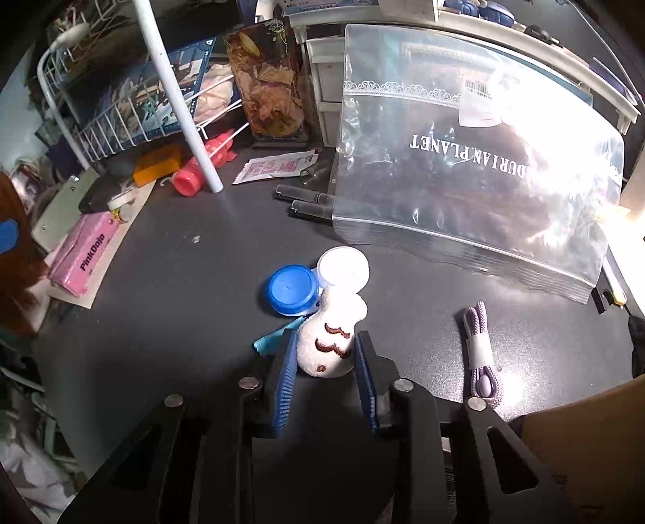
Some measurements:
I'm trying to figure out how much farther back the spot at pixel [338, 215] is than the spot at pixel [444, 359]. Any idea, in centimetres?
4.0

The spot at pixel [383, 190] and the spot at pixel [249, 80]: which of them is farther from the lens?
spot at pixel [249, 80]

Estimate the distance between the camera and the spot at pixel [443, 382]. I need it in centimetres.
11.5

